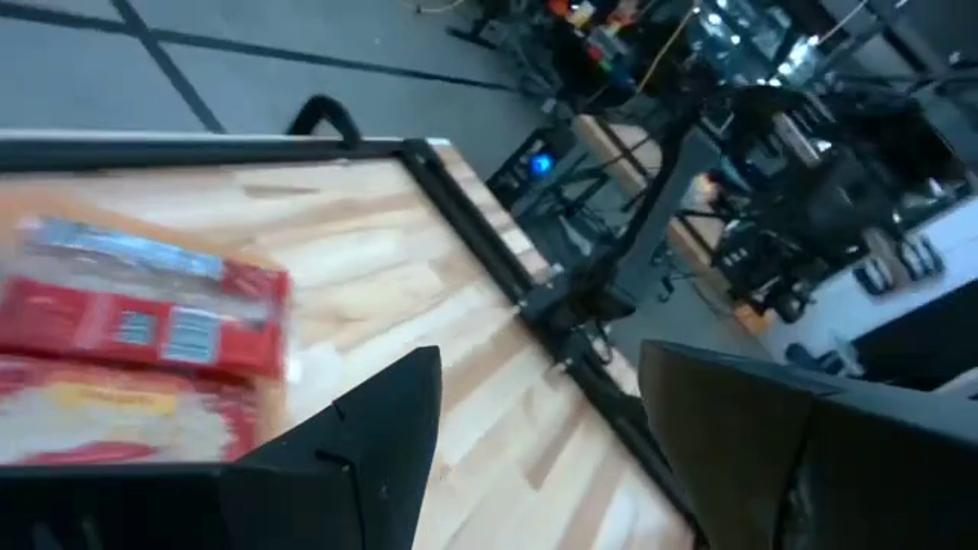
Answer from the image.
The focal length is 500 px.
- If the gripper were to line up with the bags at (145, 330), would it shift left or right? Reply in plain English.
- In the photo, the bags at (145, 330) are found to the left of the gripper.
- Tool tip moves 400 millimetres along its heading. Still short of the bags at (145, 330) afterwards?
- no
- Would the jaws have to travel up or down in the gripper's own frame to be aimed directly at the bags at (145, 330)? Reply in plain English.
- In gripper coordinates, pointing straight at the bags at (145, 330) requires the gripper to move down.
